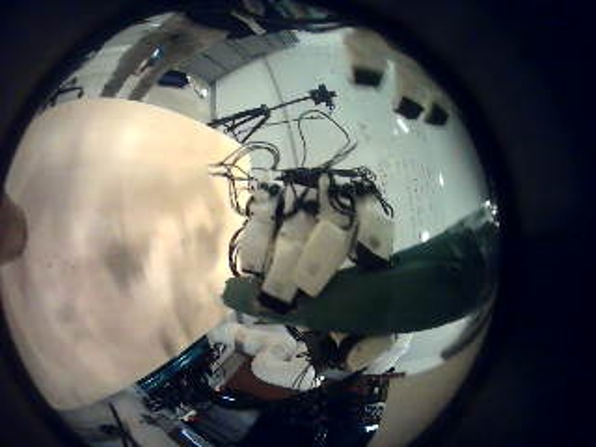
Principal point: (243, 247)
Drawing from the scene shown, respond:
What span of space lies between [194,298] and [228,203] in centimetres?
35.5

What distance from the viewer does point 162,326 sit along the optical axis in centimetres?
29.2

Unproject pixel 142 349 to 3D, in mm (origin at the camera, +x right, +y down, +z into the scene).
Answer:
(-241, 241, 235)

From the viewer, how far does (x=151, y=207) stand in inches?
11.15

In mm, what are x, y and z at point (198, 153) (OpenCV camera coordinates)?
(-146, -301, 380)

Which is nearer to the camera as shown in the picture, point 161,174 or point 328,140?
point 161,174

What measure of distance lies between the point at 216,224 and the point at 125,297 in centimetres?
33.9

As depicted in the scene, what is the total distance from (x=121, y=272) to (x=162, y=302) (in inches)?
4.86

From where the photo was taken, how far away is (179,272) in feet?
1.138

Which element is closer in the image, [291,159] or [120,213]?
[120,213]

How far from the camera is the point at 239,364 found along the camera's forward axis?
129.0cm

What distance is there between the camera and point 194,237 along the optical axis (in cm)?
39.1

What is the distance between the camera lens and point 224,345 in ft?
1.489

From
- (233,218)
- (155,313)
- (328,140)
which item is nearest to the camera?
(155,313)

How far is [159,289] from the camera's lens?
29.6cm

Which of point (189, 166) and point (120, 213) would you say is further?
point (189, 166)

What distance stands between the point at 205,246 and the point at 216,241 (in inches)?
2.07

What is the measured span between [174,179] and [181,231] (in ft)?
0.470

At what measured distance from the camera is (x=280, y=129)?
76.0 centimetres

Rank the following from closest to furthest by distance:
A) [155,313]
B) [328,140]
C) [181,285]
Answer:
[155,313] < [181,285] < [328,140]

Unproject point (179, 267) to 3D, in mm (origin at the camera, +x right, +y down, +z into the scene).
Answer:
(-170, 51, 348)

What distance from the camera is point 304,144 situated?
0.703m

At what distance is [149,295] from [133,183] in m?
0.256
